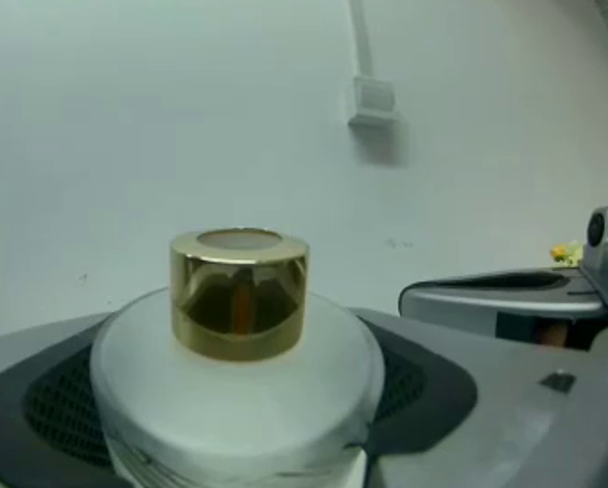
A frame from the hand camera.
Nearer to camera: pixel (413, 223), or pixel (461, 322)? pixel (461, 322)
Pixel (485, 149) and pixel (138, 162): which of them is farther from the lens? pixel (485, 149)
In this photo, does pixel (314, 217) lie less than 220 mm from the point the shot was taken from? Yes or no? no
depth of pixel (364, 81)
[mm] 458 mm
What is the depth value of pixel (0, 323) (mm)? 342 mm
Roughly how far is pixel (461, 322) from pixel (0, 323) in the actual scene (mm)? 712 mm
